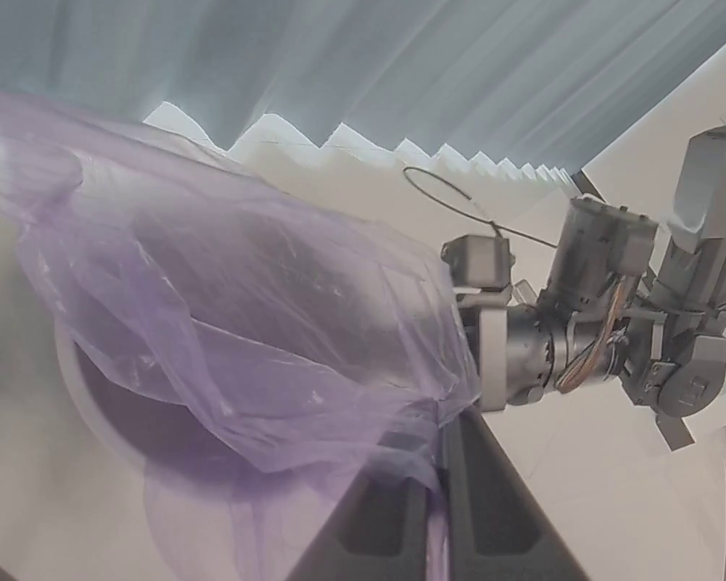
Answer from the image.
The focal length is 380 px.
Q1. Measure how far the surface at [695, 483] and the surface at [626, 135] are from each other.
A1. Roughly 177.9 cm.

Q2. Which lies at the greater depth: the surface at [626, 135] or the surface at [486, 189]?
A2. I think the surface at [626, 135].

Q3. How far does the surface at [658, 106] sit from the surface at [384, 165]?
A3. Approximately 178.3 cm.

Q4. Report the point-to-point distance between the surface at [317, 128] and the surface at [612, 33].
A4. Somewhere around 84.5 cm.

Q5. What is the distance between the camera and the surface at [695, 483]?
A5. Estimated at 101.0 cm.

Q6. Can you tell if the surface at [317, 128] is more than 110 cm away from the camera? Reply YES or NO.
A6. NO.

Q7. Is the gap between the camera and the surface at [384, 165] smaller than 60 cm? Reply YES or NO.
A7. NO.

